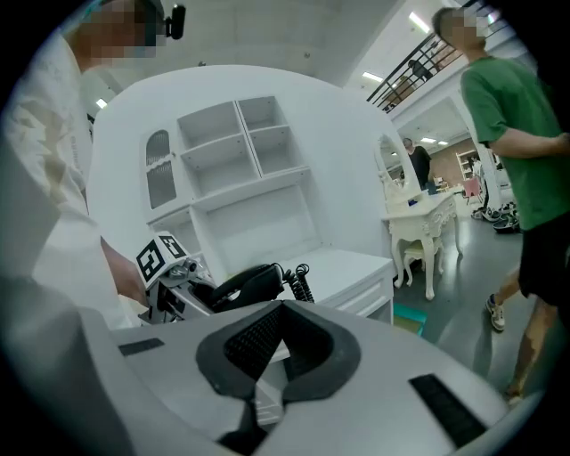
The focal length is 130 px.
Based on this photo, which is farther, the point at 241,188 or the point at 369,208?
the point at 369,208

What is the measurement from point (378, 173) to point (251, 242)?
1329mm

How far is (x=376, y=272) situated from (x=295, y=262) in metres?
0.482

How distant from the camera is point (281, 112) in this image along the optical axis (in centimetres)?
73.4

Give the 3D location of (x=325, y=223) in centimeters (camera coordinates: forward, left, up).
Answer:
(78.3, -23.7, 2.8)

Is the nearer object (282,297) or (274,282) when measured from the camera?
(274,282)

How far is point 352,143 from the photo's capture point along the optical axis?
3.496ft

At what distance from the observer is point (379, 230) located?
43.12 inches

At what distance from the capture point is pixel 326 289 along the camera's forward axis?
0.387m

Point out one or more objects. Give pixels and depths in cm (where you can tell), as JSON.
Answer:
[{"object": "telephone handset", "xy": [247, 285], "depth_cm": 18.1}, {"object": "coiled cord", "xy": [294, 280]}]

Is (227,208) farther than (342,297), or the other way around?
(227,208)

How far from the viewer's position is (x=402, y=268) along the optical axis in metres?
1.035

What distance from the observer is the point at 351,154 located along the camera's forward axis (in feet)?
3.470

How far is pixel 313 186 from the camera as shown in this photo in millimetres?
757

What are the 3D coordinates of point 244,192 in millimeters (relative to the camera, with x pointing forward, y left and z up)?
(756, 241, 211)

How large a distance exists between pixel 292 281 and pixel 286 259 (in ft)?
2.419

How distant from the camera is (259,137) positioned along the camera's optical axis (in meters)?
0.739

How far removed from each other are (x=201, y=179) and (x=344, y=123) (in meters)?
1.367
